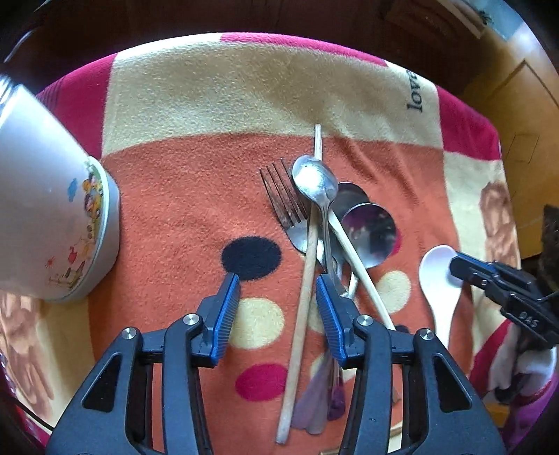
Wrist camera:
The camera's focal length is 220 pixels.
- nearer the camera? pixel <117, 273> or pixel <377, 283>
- pixel <117, 273>
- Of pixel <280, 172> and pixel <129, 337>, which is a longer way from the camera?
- pixel <280, 172>
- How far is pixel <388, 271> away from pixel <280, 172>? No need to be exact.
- around 109 mm
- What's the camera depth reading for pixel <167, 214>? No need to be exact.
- around 128 mm
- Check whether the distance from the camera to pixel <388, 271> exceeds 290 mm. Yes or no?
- no
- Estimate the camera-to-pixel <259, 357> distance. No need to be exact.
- around 115 mm
